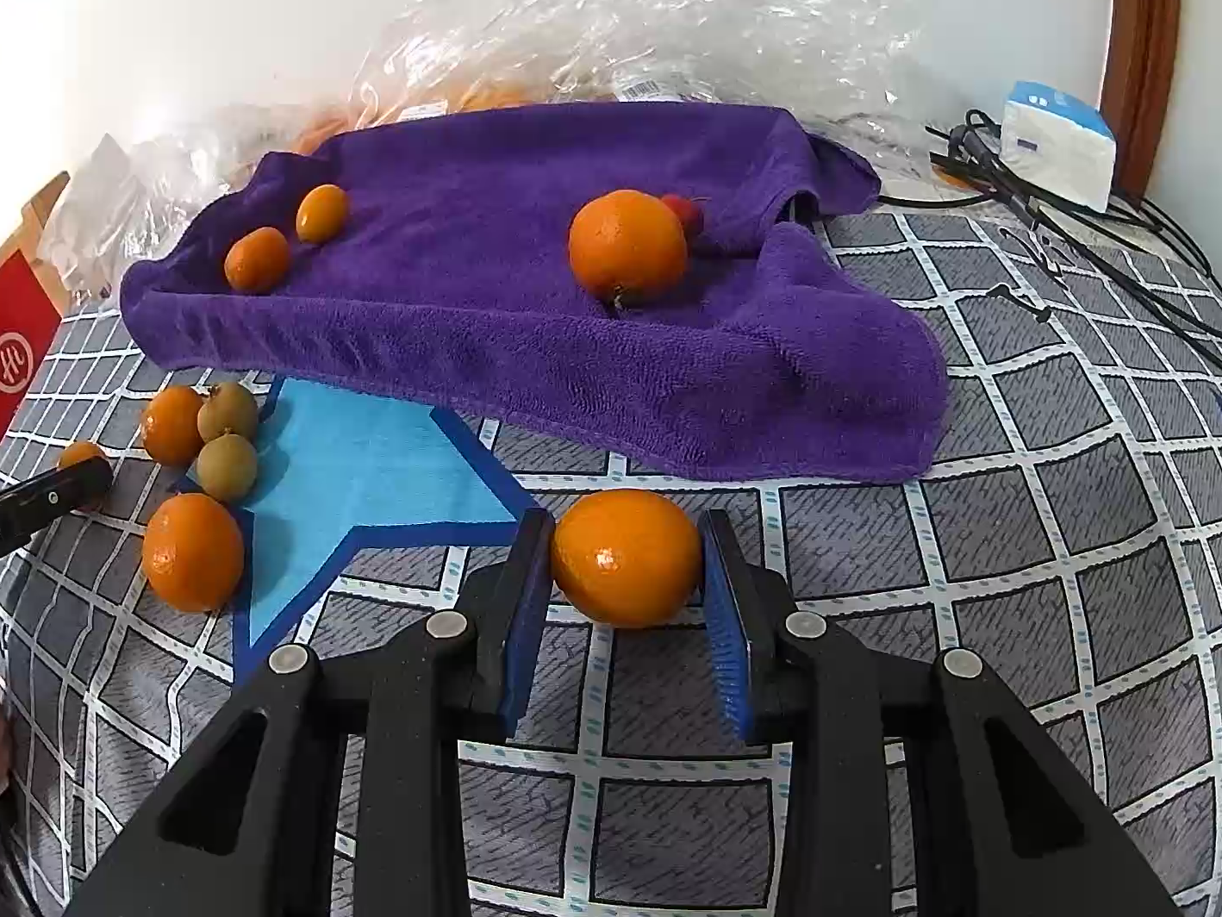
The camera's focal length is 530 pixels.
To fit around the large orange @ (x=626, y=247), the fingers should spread 0.040m.
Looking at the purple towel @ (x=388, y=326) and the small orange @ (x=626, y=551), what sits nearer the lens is the small orange.
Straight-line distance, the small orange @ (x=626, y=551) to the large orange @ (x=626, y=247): 0.107m.
